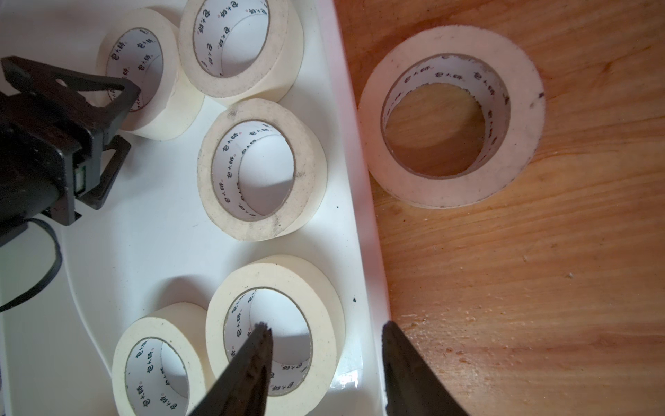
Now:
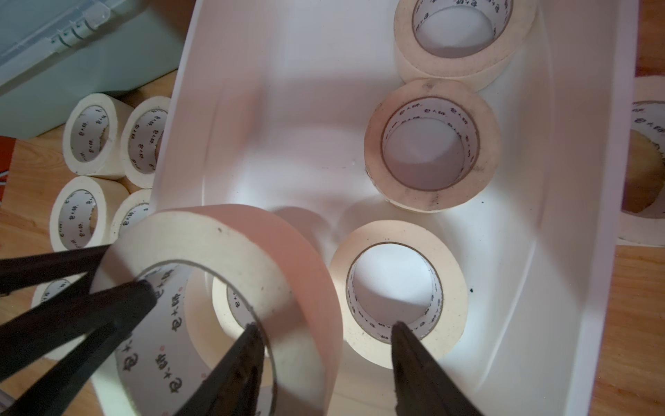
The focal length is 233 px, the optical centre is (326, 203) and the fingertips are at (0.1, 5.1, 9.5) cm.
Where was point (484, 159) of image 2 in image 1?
[302, 163]
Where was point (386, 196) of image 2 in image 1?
[235, 238]
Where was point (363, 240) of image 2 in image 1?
[227, 296]
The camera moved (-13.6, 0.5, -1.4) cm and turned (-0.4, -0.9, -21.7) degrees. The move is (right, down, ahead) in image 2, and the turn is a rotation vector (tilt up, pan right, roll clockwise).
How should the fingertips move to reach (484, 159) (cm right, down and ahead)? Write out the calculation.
In image 1: (302, 163)
Lens distortion: small
Without the rotation = (302, 163) rotated by (0.4, 0.9, 21.7) degrees = (322, 156)
Parallax in x = 322 - 484 = -162 px
Pixels from centre = 322 - 326 = -4 px
Depth = (focal length * move right - pixels from centre * move ahead) / parallax = (233 * (-13.6) - (-4) * (-1.4)) / (-162) = (-3168.8 - 5.6) / (-162) = -3174.4 / (-162) = 19.6 cm
Right of the camera ~ 13.4 cm
Down from the camera ~ -3.4 cm
Offset = (right, down, depth) - fingertips = (13.4, -3.4, 19.6) - (0.1, 5.1, 9.5) = (13.3, -8.5, 10.1) cm
Between the fingers? no
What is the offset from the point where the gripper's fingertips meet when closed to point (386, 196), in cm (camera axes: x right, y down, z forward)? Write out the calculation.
In image 1: (235, 238)
Lens distortion: small
Without the rotation = (235, 238) rotated by (0.4, 0.9, 21.7) degrees = (233, 201)
Parallax in x = 233 - 386 = -153 px
Pixels from centre = 233 - 326 = -93 px
Depth = (focal length * move right - pixels from centre * move ahead) / parallax = (233 * (-13.6) - (-93) * (-1.4)) / (-153) = (-3168.8 - 130.2) / (-153) = -3299 / (-153) = 21.6 cm
Right of the camera = (x - centre x) * depth / focal length = (386 - 326) * 21.6 / 233 = 5.6 cm
Down from the camera = (y - centre y) * depth / focal length = (196 - 203) * 21.6 / 233 = -0.6 cm
Offset = (right, down, depth) - fingertips = (5.6, -0.6, 21.6) - (0.1, 5.1, 9.5) = (5.5, -5.7, 12.1) cm
Between the fingers? no
